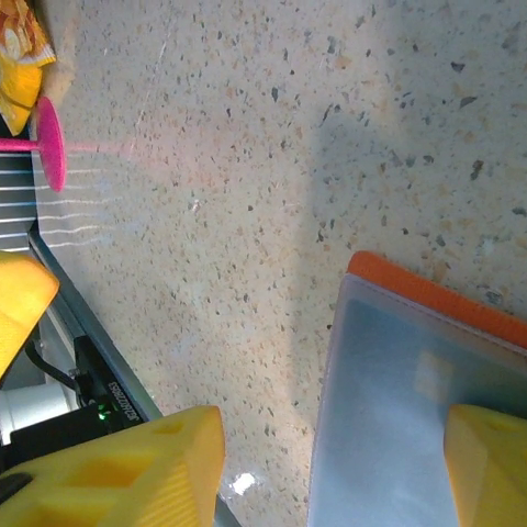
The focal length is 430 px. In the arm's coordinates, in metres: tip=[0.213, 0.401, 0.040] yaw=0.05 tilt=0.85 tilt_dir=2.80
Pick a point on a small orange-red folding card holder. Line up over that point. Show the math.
Small orange-red folding card holder: at (503, 320)
Where the gripper would land: (392, 397)
Error right in the picture ~ 0.024 m
Error up in the picture ~ 0.024 m
Picture right, in the arm's axes = (cos(yaw), sin(yaw)) = (cos(0.05), sin(0.05)) = (0.999, 0.050)
Picture up, in the arm's axes = (-sin(yaw), cos(yaw)) = (-0.050, 0.999)
Move = error right * picture right + error up * picture up = 0.024 * (0.999, 0.050) + 0.024 * (-0.050, 0.999) = (0.023, 0.025) m
New position = tip + move = (0.213, 0.401) + (0.023, 0.025) = (0.236, 0.426) m
Length of the move = sqrt(0.023**2 + 0.025**2) = 0.034 m
Lined up already (within 0.02 m)? 0.034 >= 0.02, so no
